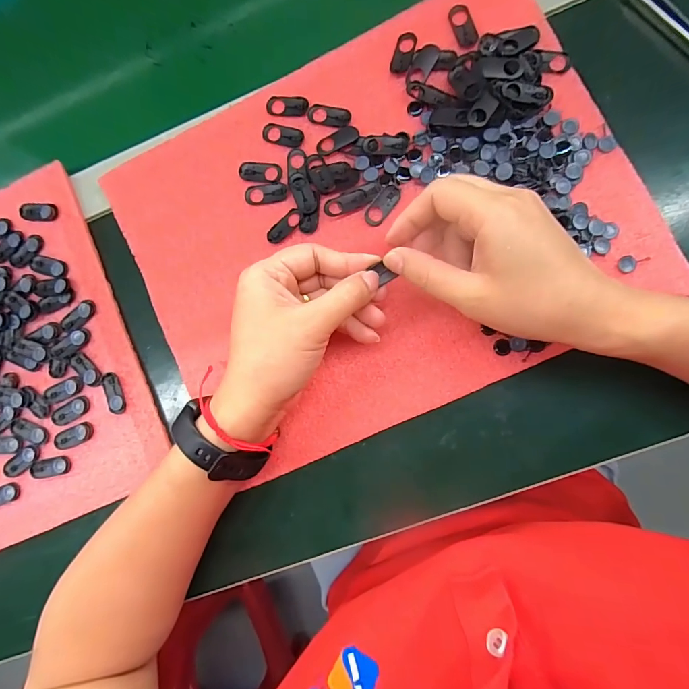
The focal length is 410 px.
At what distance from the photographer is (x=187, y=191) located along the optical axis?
0.31 m

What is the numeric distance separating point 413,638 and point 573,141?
1.051 feet

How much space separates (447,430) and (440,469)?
2.7cm

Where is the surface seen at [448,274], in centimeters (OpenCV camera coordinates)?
(5.7, -3.8, 22.2)

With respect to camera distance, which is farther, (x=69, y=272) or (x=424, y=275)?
(x=69, y=272)

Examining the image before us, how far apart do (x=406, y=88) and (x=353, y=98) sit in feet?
0.12

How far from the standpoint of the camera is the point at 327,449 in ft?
0.92

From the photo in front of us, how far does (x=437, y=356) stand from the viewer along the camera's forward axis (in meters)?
0.28

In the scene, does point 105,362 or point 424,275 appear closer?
point 424,275

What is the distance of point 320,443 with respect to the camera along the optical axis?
0.28 m

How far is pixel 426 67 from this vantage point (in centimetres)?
28.6

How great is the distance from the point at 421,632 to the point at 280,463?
5.16 inches

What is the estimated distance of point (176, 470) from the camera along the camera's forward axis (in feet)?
0.77

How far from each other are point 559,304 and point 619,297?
3.1cm

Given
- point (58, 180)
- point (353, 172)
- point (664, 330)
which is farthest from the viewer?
point (58, 180)

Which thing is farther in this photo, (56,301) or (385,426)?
(56,301)

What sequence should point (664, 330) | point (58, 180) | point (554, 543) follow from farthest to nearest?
point (58, 180), point (554, 543), point (664, 330)

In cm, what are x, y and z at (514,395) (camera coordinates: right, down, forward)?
(11.6, 3.5, 27.7)

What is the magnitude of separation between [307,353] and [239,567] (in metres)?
0.18

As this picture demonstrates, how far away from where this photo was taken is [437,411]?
27.9 centimetres

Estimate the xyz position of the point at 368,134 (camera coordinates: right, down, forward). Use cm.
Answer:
(1.7, -15.0, 29.1)

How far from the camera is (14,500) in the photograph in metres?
0.31

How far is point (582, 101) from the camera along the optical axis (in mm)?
275
